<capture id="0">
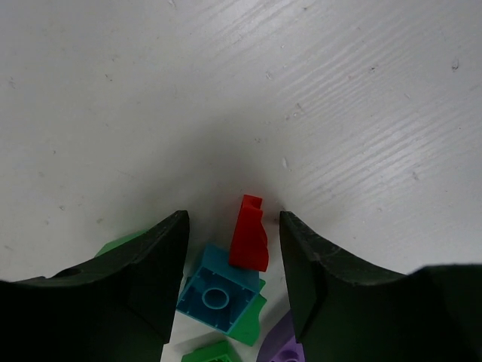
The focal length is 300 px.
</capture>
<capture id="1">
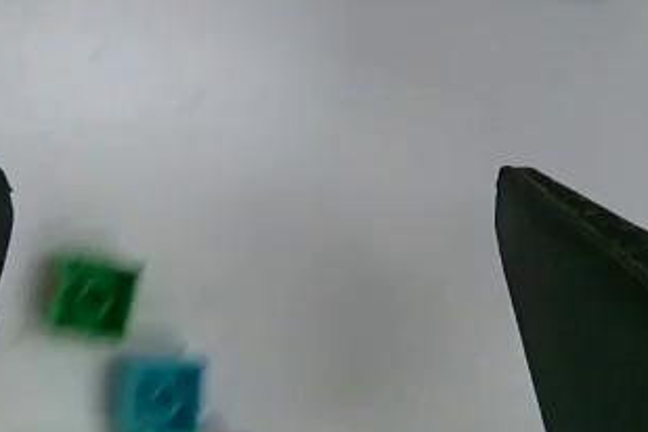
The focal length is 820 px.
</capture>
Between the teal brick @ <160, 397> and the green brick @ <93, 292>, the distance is 5.3 centimeters.
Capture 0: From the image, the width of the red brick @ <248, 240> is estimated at 1.6 centimeters.
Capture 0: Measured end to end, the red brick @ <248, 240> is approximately 3.5 centimeters.
